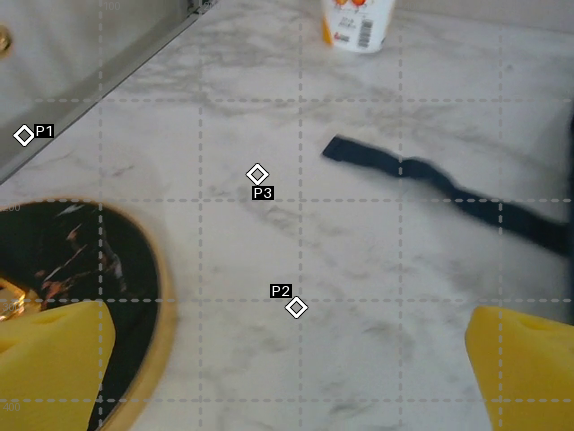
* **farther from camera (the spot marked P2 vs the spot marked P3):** The spot marked P3.
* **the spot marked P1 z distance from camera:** 13 inches.
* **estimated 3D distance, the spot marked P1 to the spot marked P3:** 9 inches.
